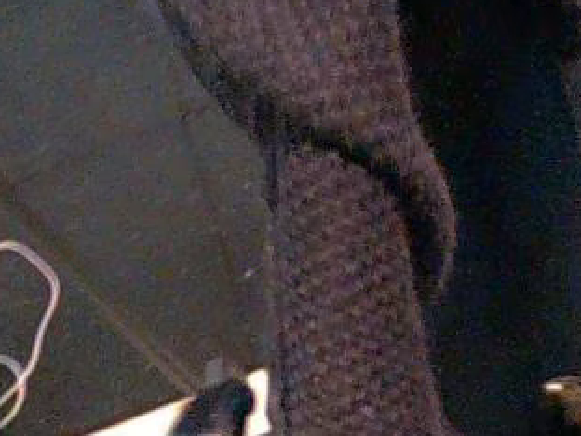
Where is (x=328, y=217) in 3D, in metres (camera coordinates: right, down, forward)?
(0.004, 0.000, 0.071)

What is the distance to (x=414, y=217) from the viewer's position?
0.074 meters

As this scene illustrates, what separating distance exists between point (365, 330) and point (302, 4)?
3.1 centimetres

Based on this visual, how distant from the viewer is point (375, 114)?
70 mm

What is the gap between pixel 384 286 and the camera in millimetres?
72

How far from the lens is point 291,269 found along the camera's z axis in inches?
2.84

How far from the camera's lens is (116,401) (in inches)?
38.20

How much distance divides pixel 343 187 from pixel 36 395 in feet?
3.366

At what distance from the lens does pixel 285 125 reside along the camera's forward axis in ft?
0.236

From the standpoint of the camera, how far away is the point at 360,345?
7.1 cm

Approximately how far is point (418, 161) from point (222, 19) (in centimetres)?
2.2

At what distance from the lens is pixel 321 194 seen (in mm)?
71

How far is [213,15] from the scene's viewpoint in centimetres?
7.2

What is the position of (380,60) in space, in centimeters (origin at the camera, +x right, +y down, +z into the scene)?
(0.8, -1.4, 7.1)

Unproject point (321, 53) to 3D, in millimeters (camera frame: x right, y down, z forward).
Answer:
(3, -15, 71)
